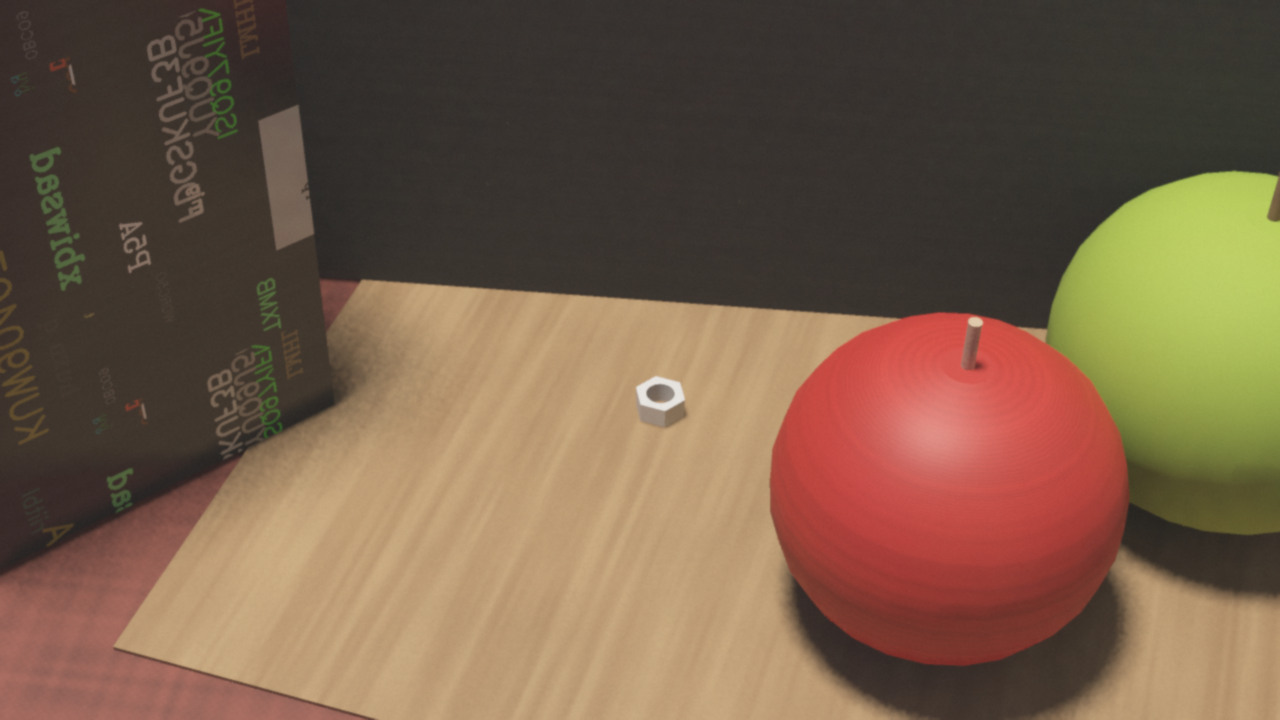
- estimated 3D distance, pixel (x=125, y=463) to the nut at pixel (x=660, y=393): 4 inches
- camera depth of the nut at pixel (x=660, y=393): 16 inches
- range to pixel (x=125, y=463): 15 inches
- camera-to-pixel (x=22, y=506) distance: 15 inches
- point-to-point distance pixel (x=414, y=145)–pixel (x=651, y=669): 5 inches
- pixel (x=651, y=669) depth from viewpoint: 14 inches
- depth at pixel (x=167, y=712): 14 inches
